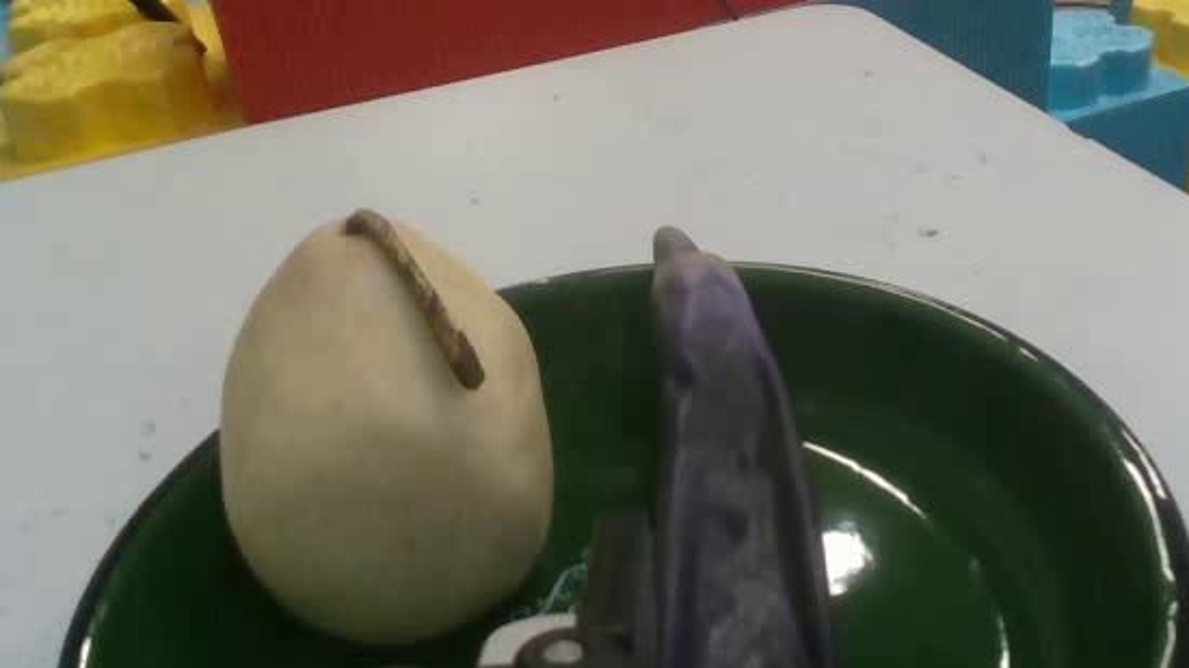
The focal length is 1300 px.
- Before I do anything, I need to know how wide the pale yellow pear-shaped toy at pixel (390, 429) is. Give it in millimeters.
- Just about 65 millimeters.
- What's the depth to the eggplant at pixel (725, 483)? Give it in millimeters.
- Around 269 millimeters.
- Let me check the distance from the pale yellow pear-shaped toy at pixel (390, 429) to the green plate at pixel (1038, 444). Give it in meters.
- roughly 0.144 meters
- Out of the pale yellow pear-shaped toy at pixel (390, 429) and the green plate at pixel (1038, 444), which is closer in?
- I'd say the pale yellow pear-shaped toy.
